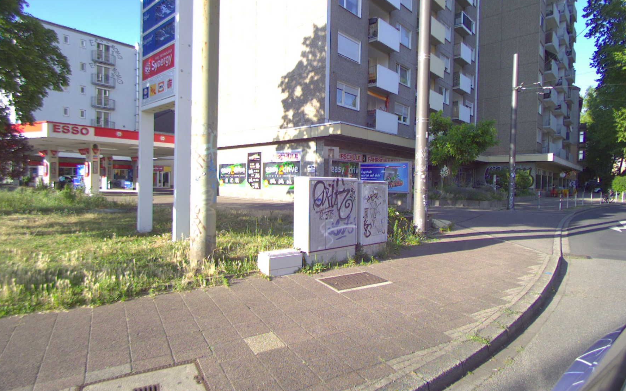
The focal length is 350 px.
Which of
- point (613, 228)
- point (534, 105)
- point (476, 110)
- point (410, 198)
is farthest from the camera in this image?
point (476, 110)

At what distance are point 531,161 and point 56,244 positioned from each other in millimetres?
38388

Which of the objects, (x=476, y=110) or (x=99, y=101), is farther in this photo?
(x=99, y=101)

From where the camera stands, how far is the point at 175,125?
222ft

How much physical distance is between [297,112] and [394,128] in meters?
6.84

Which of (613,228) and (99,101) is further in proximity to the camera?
(99,101)

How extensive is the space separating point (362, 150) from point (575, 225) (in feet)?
37.3

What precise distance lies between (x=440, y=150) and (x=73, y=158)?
42.0 meters

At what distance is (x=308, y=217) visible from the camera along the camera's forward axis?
5.35m

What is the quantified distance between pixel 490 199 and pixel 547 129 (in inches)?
1026

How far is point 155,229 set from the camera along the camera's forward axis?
7.79 meters

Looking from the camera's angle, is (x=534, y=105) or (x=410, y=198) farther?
(x=534, y=105)

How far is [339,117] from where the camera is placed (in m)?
20.1

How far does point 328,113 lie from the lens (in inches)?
753

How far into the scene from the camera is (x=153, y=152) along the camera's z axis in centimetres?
783

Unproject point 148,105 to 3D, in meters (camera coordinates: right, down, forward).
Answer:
(-3.54, -1.86, 7.39)

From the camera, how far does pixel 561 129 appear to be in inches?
1693

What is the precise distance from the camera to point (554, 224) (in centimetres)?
1344

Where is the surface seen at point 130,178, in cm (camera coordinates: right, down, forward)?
(-1726, -153, 3277)

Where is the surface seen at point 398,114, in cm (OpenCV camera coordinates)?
(575, -526, 2349)

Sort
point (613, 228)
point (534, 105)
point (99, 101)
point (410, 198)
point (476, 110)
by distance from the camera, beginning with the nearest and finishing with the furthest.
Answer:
1. point (410, 198)
2. point (613, 228)
3. point (534, 105)
4. point (476, 110)
5. point (99, 101)

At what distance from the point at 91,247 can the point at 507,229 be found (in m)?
10.9

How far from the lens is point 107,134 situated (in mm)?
22989
